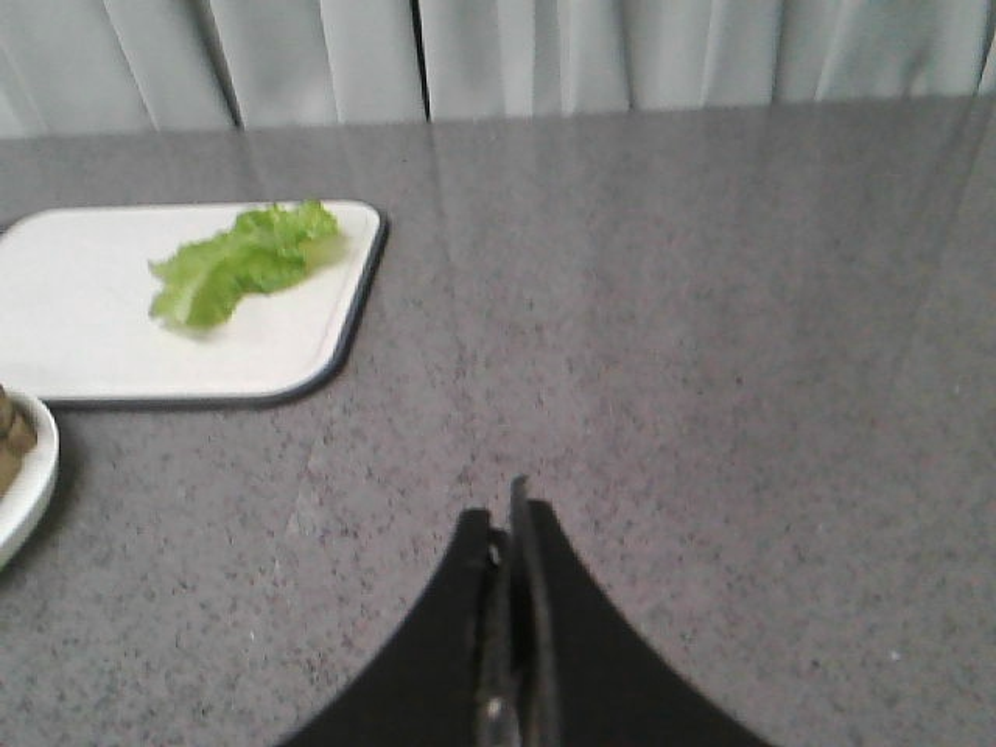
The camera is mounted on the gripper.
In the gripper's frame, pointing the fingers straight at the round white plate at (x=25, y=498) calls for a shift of 23.9 cm left and 13.2 cm down.
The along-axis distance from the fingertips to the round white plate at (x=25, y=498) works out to 23.8 cm.
